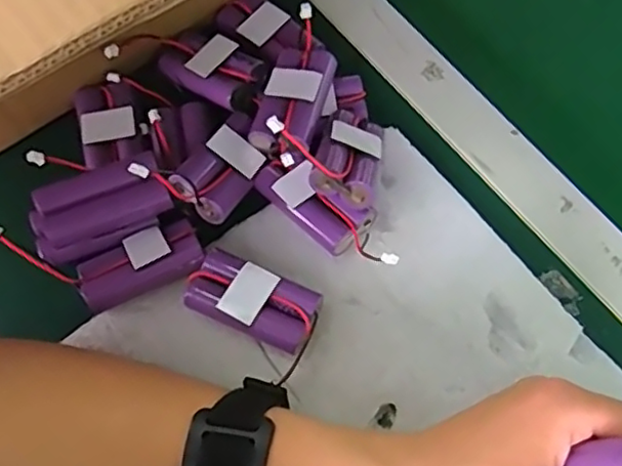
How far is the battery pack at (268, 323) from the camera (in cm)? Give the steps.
Opposite edges: (188, 279), (309, 343)
Real size ~ 7.2 cm
Size in pixels = sqrt((309 - 188)**2 + (343 - 279)**2) = 137 px
Focal length ~ 630 px
Distance from the camera = focal length * real size / size in pixels = 630 * 7.2 / 137 = 33.1 cm
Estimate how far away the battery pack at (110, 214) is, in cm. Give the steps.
Opposite edges: (36, 242), (170, 192)
Real size ~ 7.8 cm
Size in pixels = sqrt((170 - 36)**2 + (242 - 192)**2) = 143 px
Distance from the camera = focal length * real size / size in pixels = 630 * 7.8 / 143 = 34.4 cm
